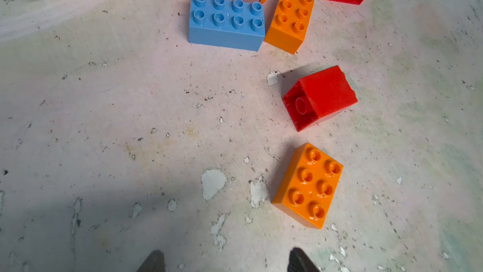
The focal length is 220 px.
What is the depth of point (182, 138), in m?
0.168
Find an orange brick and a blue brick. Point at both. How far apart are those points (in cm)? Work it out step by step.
Orange brick: at (293, 11), depth ≈ 20.0 cm
Blue brick: at (225, 22), depth ≈ 18.3 cm
Difference across the image ≈ 6.4 cm
Depth difference = 20.0 − 18.3 = 1.7 cm
Total distance = √(difference across the image² + depth difference²) = √(6.4² + 1.7²) = 6.6 cm
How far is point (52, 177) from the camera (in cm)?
14.5
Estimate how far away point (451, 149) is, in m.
0.213
